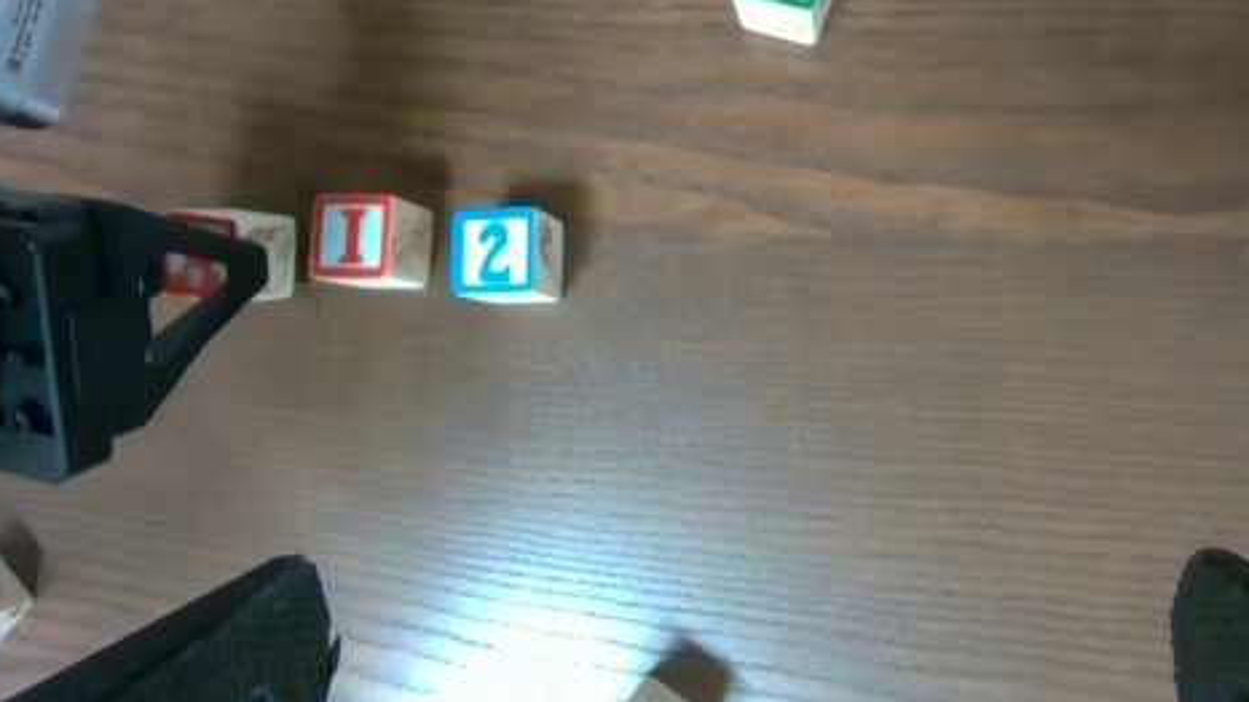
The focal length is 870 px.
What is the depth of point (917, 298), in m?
0.304
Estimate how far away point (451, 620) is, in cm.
31.6
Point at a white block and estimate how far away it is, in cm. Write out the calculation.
Location: (373, 229)
Endpoints: (312, 241), (432, 241)
Size in pixels = 432 − 312 = 120 px
Actual size ≈ 4.1 cm
Depth = focal length × actual size / size in pixels = 870 × 4.1 / 120 = 29.7 cm
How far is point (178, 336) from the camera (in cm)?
26.4
